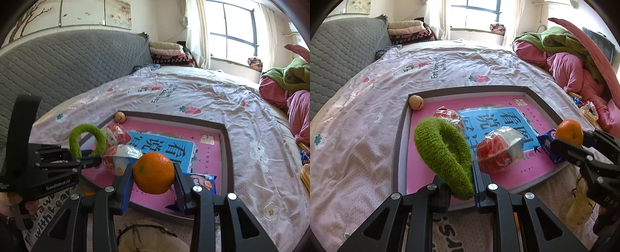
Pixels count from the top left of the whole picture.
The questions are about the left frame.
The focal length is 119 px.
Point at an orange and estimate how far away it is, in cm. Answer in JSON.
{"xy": [154, 172], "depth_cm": 9.2}
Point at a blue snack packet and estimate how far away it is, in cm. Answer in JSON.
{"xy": [201, 182], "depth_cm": 14.2}
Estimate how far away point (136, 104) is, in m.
0.437
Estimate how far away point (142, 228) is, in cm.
7.4
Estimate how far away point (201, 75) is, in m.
0.896
